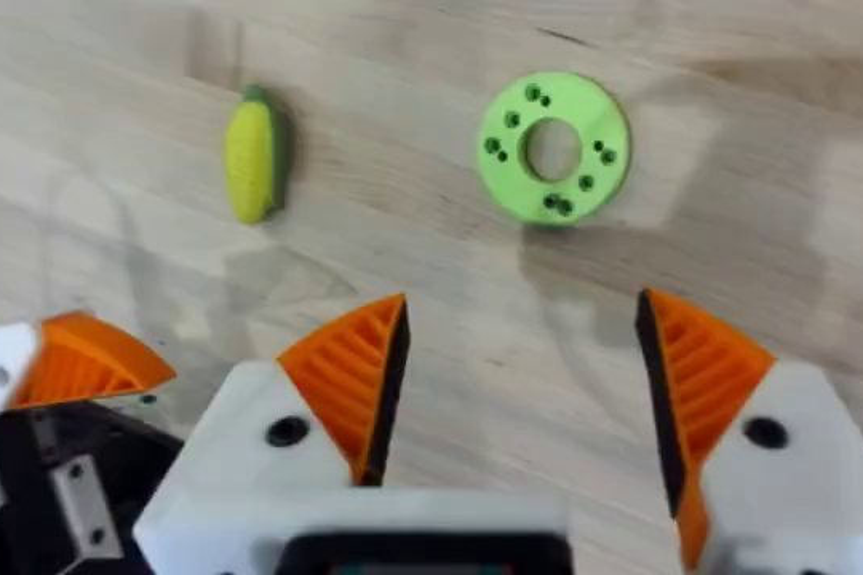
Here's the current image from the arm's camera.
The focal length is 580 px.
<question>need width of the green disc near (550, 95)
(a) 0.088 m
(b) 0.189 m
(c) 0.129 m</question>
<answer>(a)</answer>
